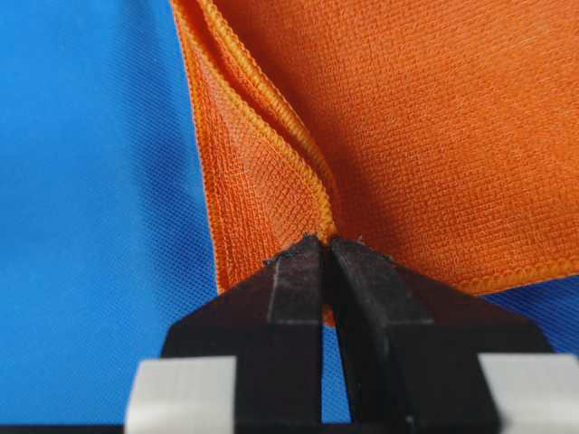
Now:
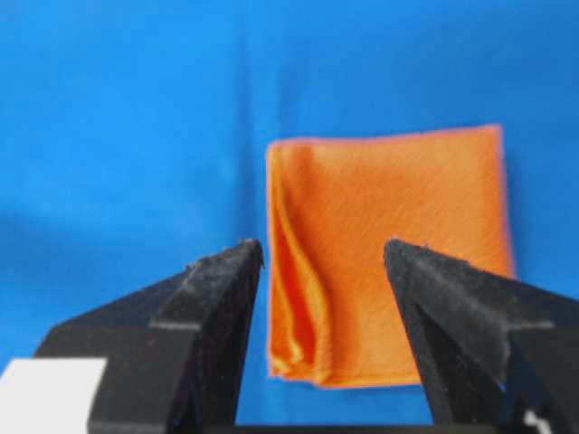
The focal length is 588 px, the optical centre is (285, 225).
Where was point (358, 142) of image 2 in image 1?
out of view
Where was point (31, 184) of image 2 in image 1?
out of view
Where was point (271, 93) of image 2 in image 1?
out of view
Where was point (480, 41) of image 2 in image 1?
out of view
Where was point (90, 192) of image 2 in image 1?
out of view
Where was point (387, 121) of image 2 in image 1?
out of view
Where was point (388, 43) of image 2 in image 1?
out of view
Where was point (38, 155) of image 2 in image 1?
out of view
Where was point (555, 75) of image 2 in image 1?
out of view
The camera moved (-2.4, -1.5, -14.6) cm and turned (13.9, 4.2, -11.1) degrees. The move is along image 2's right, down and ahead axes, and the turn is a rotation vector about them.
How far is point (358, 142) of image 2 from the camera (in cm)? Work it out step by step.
In image 1: out of view, so can't triangulate
Depth ≈ 38.0 cm
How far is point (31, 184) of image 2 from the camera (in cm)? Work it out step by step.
In image 1: out of view, so can't triangulate
Depth ≈ 39.0 cm
